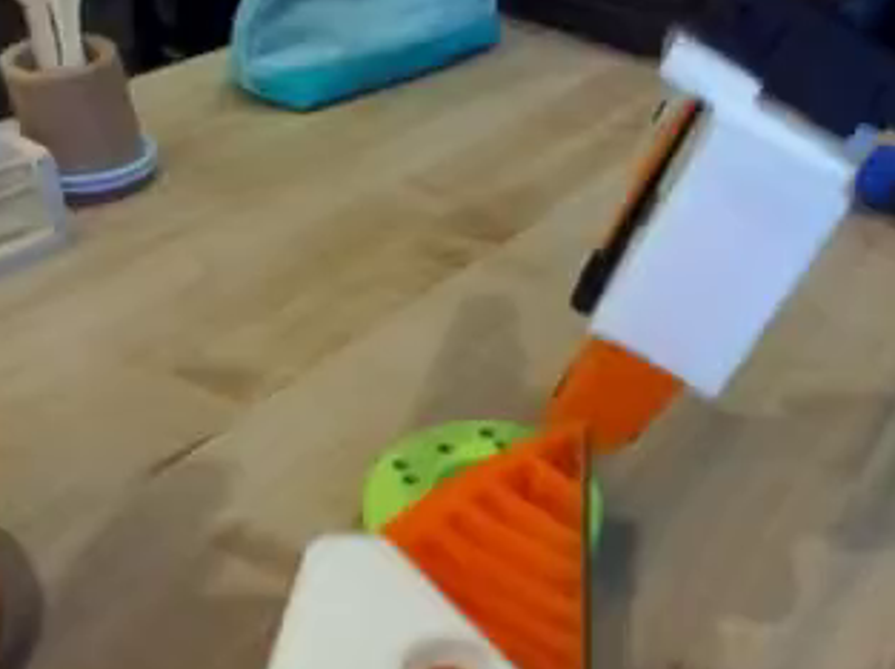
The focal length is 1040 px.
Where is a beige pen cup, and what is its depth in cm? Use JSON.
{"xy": [75, 112], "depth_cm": 53.8}
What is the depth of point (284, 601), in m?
0.361
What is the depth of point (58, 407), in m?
0.430
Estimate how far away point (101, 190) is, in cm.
55.8
